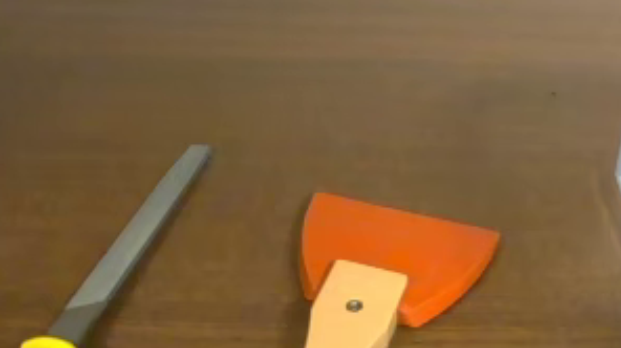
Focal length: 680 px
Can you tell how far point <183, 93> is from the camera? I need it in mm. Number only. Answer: 465
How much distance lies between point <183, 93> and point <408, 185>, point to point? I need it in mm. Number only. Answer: 175
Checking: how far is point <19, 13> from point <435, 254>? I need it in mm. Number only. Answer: 426
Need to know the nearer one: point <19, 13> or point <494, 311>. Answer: point <494, 311>
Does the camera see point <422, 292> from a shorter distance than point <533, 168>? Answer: Yes.
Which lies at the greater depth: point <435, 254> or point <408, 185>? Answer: point <408, 185>
